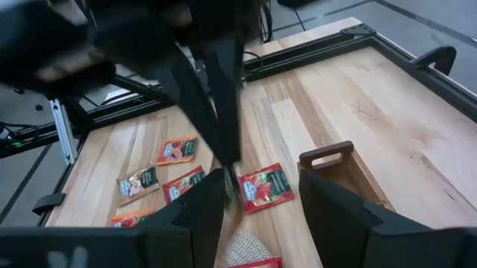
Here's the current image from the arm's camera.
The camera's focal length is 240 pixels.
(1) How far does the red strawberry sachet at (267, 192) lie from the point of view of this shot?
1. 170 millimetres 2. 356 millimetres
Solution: 2
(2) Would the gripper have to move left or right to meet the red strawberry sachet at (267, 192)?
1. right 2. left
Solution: 1
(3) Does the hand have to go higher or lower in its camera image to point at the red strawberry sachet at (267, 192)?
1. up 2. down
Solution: 2
